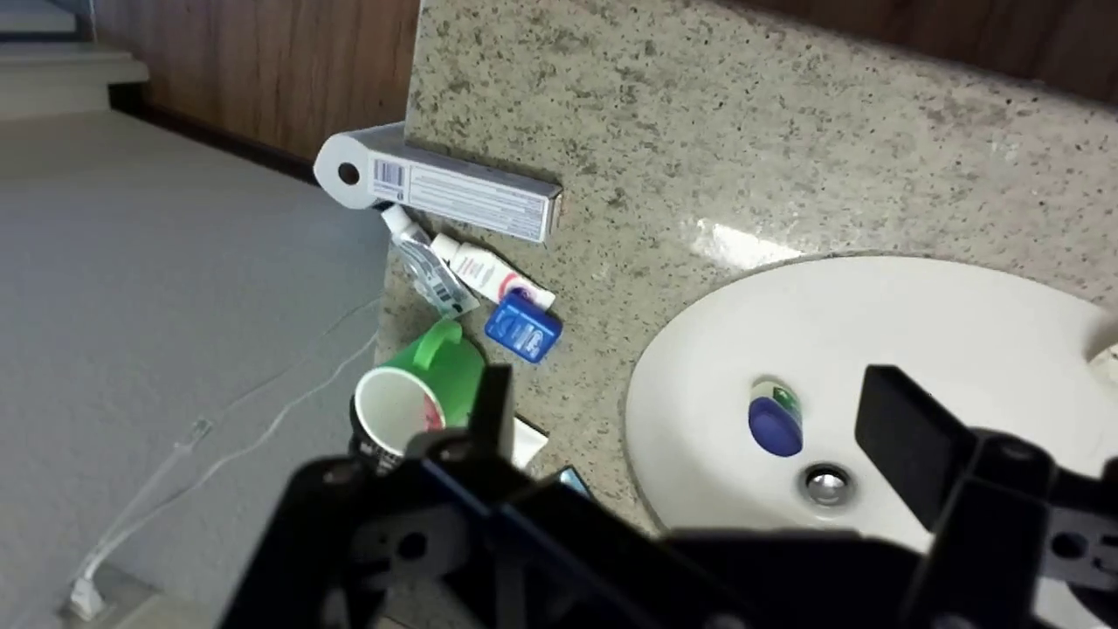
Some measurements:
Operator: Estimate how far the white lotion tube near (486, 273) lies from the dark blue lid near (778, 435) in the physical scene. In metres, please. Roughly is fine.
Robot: It comes to 0.24 m.
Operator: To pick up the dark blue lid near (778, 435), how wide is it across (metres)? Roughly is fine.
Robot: Looks like 0.03 m.
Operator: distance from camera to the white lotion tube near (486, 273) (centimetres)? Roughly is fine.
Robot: The white lotion tube near (486, 273) sits about 49 cm away.
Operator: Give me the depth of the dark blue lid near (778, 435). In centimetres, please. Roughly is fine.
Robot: Approximately 45 cm.
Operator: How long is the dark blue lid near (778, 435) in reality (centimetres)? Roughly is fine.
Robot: close to 5 cm
